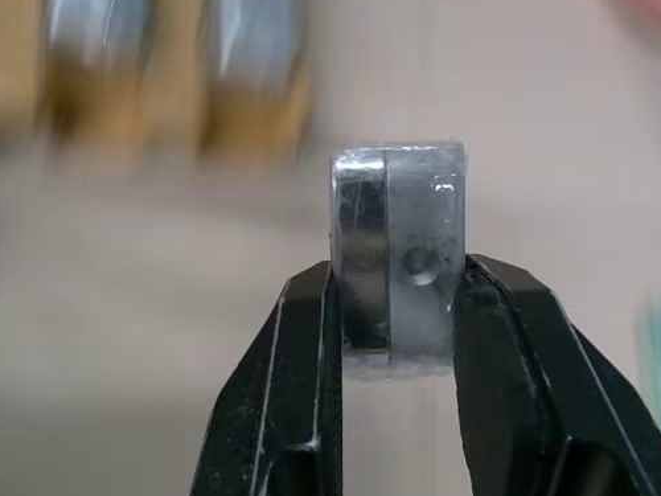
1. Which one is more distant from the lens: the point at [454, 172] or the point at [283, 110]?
The point at [283, 110].
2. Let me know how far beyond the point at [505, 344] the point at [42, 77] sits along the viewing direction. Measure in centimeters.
7.8 centimetres.
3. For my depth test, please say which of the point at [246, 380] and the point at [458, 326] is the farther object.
The point at [458, 326].
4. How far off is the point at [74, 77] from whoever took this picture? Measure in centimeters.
15.3 centimetres.
